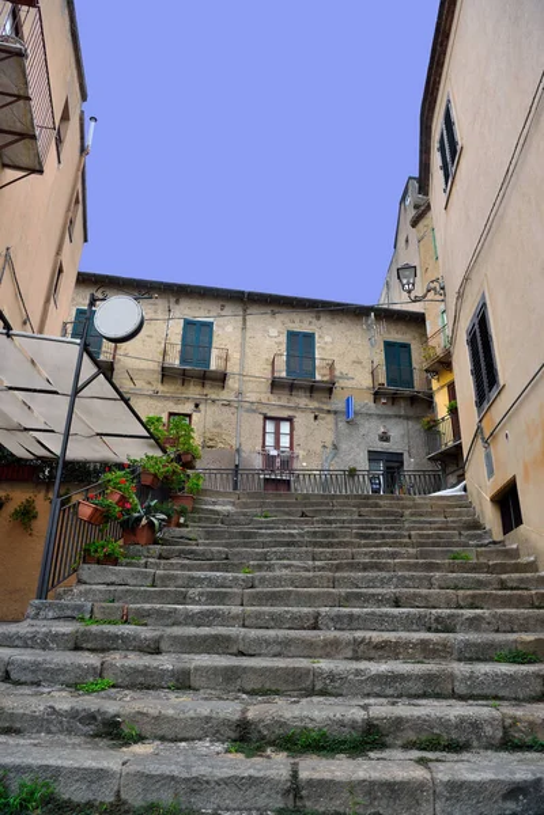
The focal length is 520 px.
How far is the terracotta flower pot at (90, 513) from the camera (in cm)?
594.5
